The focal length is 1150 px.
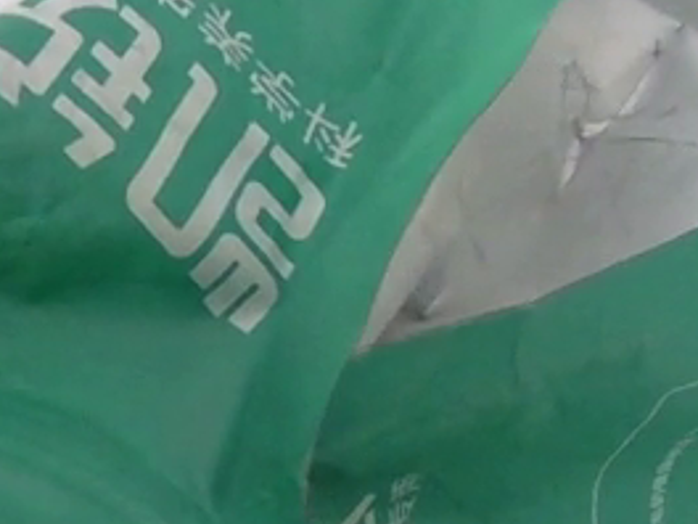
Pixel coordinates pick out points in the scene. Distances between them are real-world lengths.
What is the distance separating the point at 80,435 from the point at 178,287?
0.017 m

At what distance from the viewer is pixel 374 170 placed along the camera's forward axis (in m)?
0.116

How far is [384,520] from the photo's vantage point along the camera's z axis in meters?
0.099

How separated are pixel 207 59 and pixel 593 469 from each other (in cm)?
5.5

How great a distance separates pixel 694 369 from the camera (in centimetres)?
12.3

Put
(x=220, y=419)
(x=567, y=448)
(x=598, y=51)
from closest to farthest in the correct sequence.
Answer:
(x=220, y=419) < (x=567, y=448) < (x=598, y=51)

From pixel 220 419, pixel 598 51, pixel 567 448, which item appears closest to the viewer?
pixel 220 419

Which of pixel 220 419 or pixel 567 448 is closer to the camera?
pixel 220 419

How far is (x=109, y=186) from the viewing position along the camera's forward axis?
0.096m

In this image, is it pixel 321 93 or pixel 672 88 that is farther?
pixel 672 88

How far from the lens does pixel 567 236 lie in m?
0.134

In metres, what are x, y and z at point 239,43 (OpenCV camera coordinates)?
(-0.011, -0.021, 0.113)

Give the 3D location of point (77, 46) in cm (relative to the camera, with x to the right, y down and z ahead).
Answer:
(-2.4, -1.9, 10.2)

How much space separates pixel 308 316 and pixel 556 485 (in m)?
0.030

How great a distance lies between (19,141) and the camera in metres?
0.094

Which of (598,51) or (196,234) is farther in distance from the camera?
(598,51)

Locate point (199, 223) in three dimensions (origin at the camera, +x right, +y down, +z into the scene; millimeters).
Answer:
(-13, -3, 99)

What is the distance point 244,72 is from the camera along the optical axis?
0.366 feet

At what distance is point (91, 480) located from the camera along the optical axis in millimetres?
81

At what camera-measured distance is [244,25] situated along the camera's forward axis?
4.54 inches

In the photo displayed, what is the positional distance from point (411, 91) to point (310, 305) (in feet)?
0.101

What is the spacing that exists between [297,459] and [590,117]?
0.069 meters
